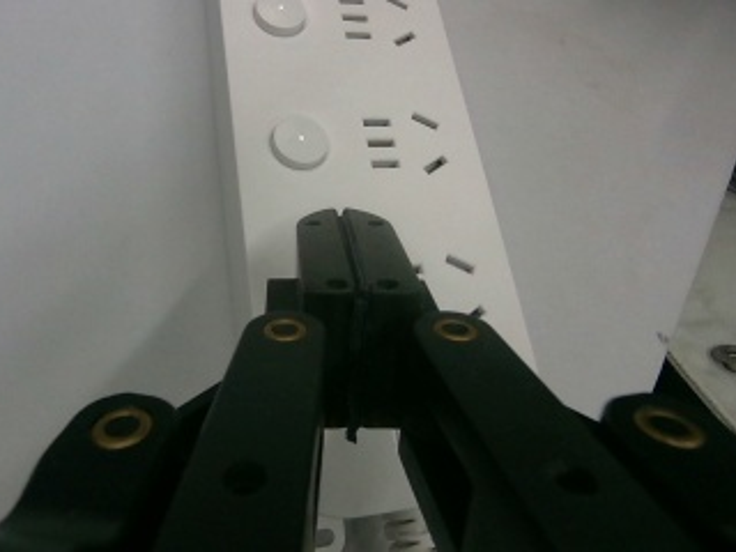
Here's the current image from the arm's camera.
[request] Let me know the depth of the round button located at (297, 139). Roughly is fine.
[reply] 5 inches
